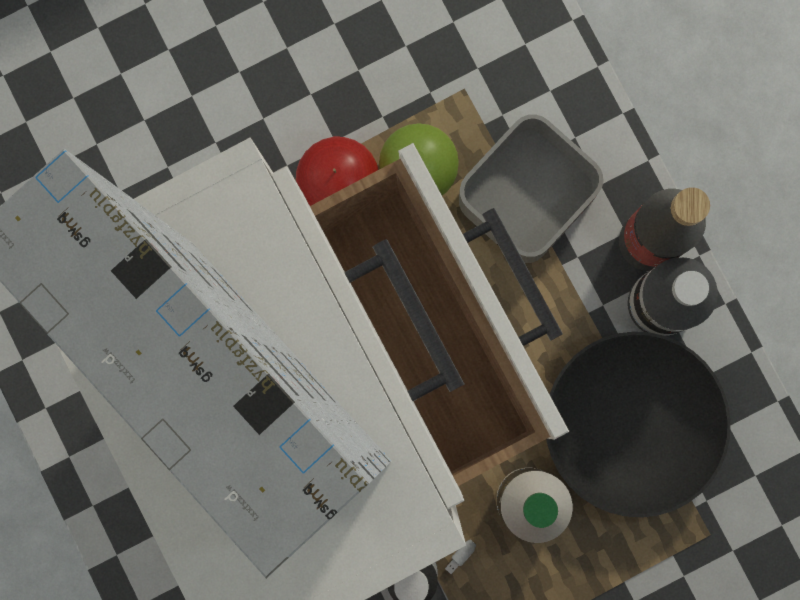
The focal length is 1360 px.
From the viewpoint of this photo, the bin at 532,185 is 4.5 feet away.
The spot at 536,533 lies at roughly 4.0 feet from the camera.
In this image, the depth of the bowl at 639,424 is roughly 4.4 feet.
